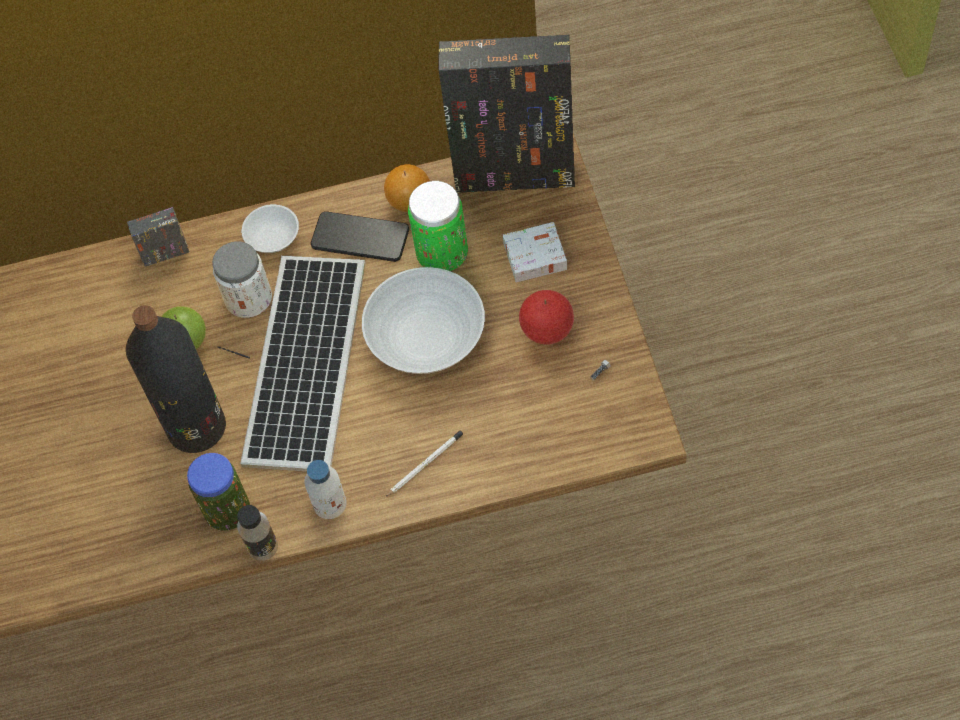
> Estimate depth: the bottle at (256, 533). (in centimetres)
222 centimeters.
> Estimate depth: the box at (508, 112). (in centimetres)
240 centimeters.
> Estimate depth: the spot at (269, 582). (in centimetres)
313 centimeters.
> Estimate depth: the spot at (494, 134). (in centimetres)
245 centimeters.
